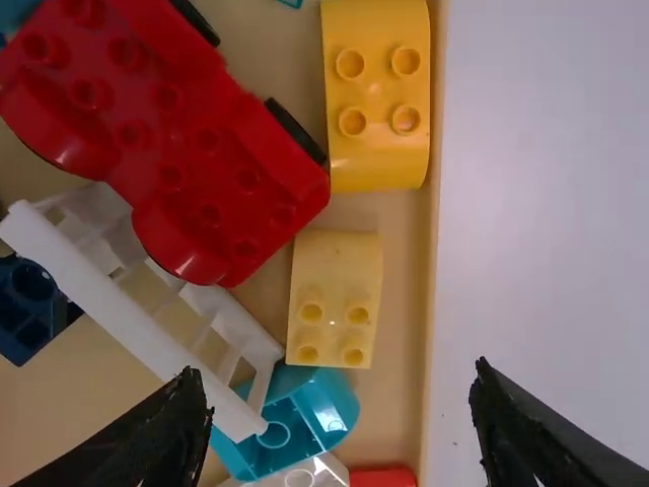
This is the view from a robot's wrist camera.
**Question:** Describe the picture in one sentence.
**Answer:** Colourful toy building pieces, including red, yellow, white, teal and dark blue ones, lie in a shallow tan tray beside a plain pale surface, with two dark gripper fingers at the bottom.

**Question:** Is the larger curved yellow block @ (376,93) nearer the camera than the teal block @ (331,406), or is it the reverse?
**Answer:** The larger curved yellow block.

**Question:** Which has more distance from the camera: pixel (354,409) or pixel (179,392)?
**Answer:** Pixel (354,409).

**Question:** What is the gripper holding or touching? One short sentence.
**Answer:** The gripper is open and doesn't appear to be holding anything.

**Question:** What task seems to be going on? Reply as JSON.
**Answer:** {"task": "probably picking up toy building pieces from a tray or putting them into it"}

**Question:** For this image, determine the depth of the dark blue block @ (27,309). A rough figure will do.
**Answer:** ~124 mm.

